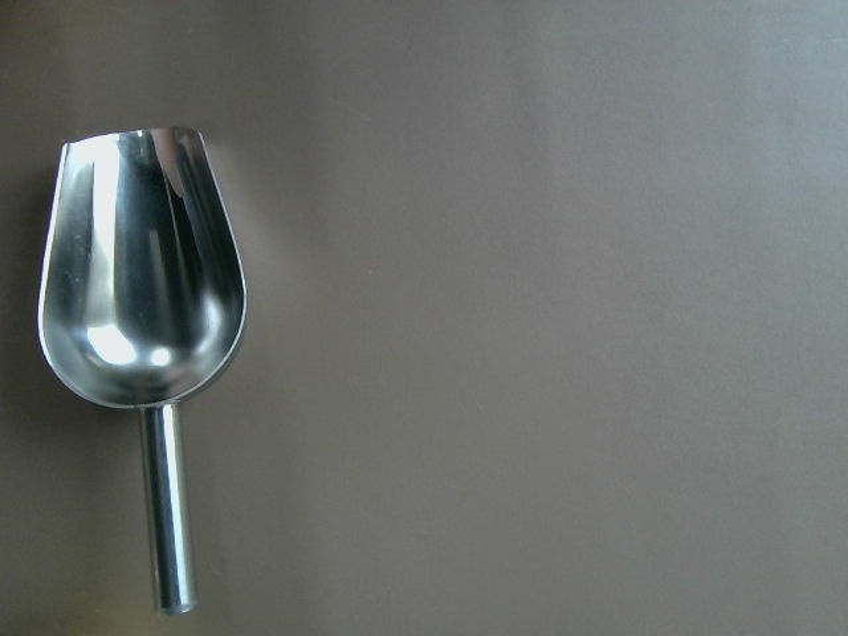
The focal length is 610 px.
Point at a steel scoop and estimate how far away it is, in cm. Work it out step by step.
Location: (138, 293)
Endpoints: (45, 358), (216, 375)
Size in the image = √((216 − 45)² + (375 − 358)²) = 172 px
Physical size ≈ 7.9 cm
Depth = focal length × physical size / size in the image = 610 × 7.9 / 172 = 28.0 cm
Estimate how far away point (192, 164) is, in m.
0.312
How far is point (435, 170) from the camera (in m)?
0.337
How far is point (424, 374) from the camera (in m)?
0.338
